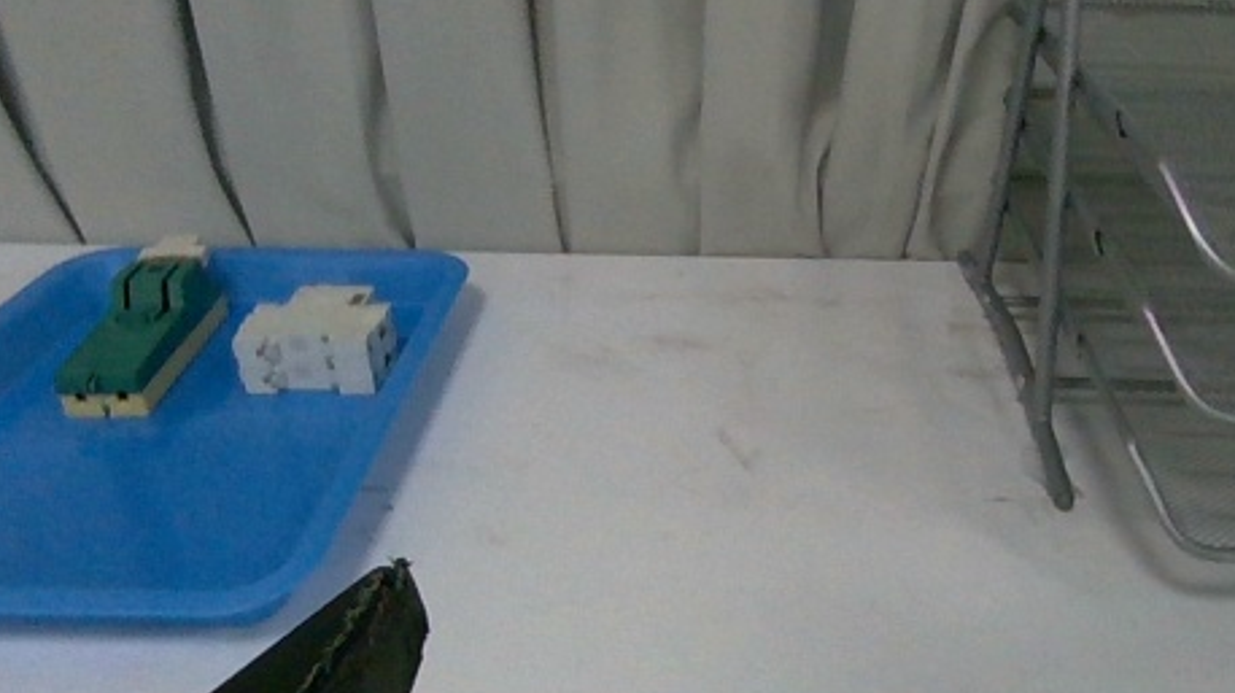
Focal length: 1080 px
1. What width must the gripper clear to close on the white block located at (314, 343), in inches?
Close to 3.3 in.
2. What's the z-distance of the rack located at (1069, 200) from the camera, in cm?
Roughly 54.7 cm from the viewpoint.
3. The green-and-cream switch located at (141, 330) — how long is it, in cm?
Somewhere around 11.8 cm.
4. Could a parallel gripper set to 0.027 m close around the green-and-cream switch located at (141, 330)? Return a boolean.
false
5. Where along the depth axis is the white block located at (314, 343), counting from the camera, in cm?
58.1 cm.
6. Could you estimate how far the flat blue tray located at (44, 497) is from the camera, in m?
0.519 m from the camera.
